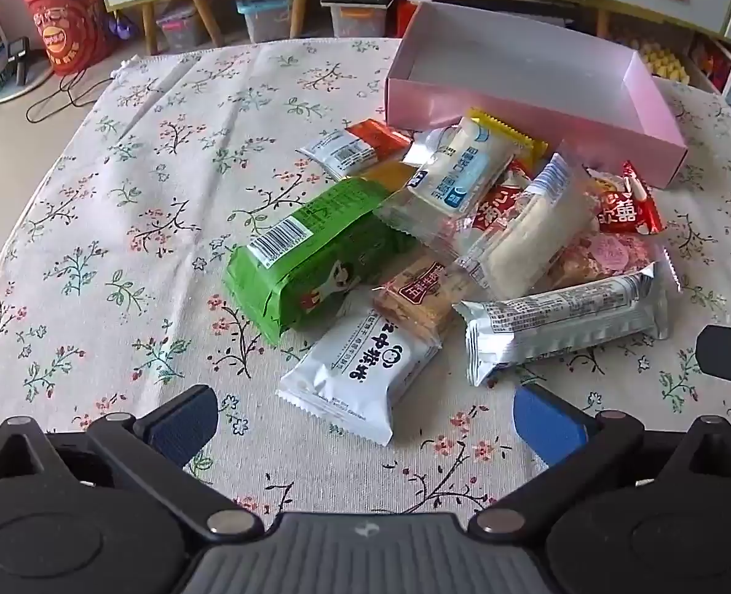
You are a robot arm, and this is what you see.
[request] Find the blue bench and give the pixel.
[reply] Not visible
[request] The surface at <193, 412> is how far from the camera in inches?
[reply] 4.6 inches
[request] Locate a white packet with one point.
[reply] <362, 373>
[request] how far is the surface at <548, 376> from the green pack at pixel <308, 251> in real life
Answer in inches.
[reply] 5.8 inches
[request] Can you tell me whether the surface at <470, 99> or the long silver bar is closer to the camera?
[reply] The long silver bar
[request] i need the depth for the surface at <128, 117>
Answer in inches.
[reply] 15.1 inches
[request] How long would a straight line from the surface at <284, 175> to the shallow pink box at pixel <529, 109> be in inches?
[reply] 7.5 inches
